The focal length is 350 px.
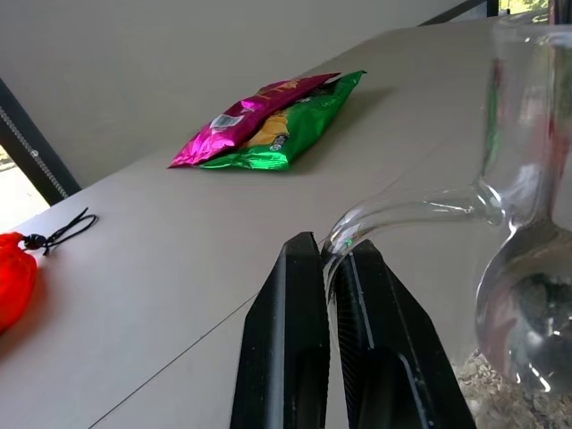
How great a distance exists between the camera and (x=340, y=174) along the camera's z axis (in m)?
0.302

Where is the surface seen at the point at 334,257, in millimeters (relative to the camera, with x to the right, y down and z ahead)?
(11, 9, 81)

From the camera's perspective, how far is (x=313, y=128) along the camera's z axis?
375mm

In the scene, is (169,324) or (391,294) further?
(169,324)

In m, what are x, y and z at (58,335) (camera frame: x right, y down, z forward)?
(-0.161, 0.084, 0.247)

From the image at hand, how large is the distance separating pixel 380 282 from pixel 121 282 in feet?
0.847

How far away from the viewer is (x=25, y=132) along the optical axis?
64.5 cm

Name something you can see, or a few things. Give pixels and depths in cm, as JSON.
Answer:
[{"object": "oatmeal", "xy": [496, 401], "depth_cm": 11.4}]

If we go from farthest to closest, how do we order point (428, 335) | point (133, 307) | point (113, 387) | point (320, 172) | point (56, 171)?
point (56, 171)
point (320, 172)
point (133, 307)
point (113, 387)
point (428, 335)

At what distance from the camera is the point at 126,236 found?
0.347 m

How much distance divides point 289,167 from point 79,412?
0.798 ft

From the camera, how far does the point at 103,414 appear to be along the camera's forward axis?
0.584ft

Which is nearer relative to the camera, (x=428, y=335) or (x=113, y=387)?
(x=428, y=335)

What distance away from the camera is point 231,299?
217 millimetres

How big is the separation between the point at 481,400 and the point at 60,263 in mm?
369

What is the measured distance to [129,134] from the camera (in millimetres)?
732

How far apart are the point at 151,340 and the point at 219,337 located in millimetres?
48

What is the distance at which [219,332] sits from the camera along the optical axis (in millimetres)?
199
